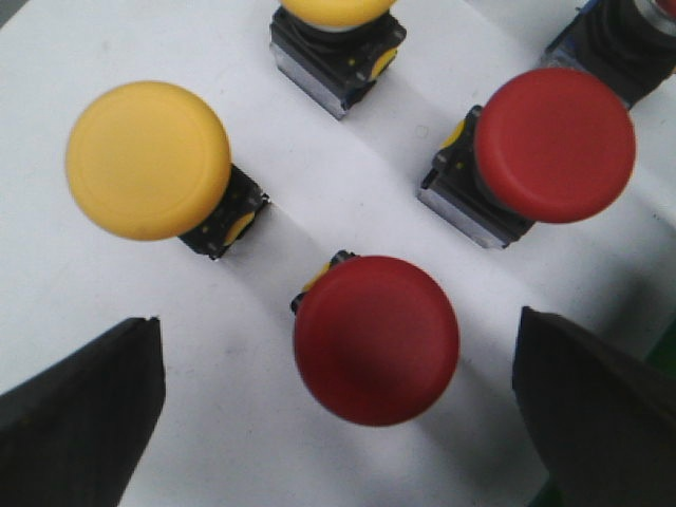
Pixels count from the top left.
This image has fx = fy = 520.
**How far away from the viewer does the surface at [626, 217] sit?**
7.8 inches.

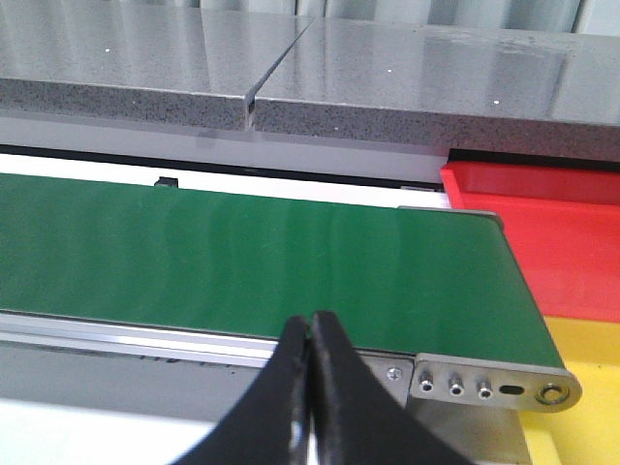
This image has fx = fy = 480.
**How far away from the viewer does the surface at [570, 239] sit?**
18.4 inches.

